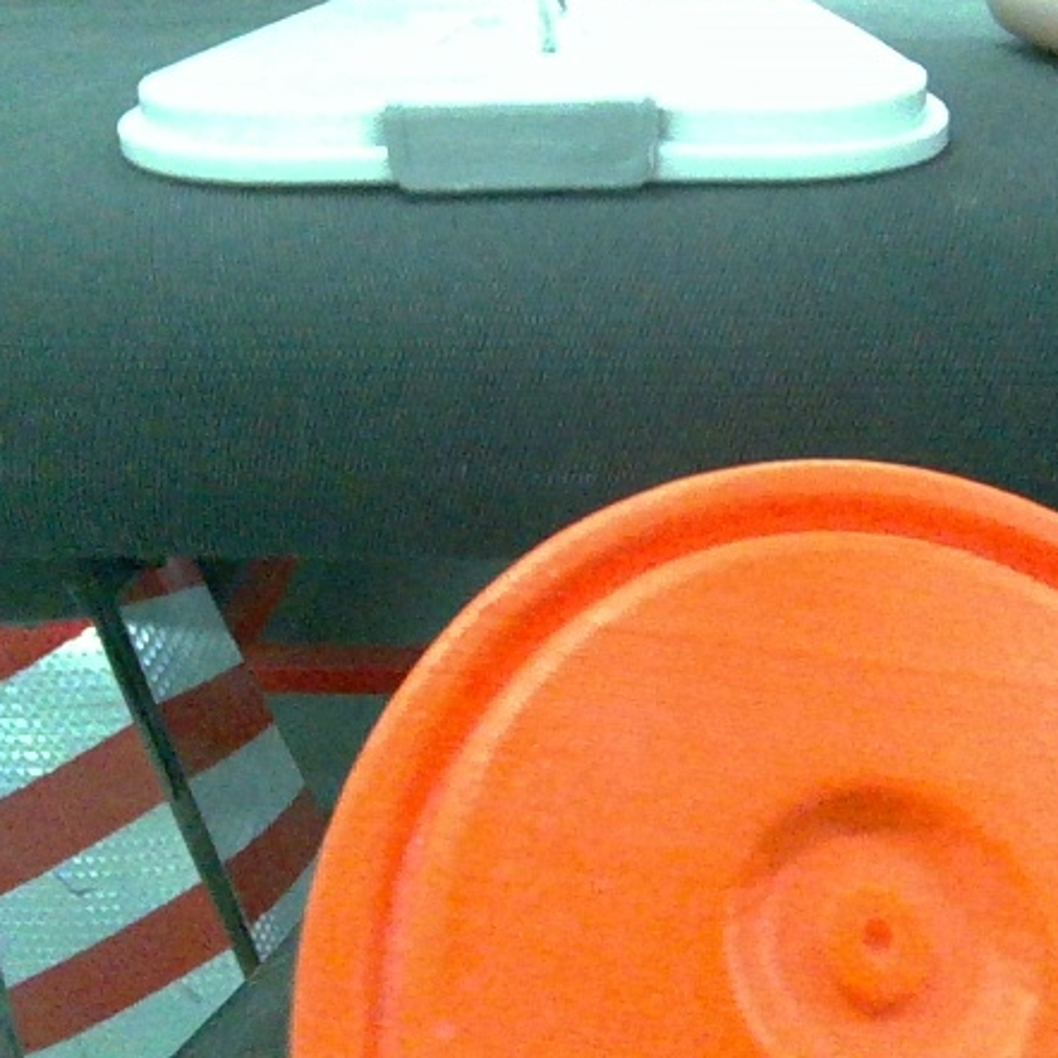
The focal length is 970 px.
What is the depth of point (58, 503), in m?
0.201
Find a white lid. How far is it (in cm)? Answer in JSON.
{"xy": [427, 89], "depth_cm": 22.1}
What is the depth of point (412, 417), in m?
0.184
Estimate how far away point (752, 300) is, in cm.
19.4
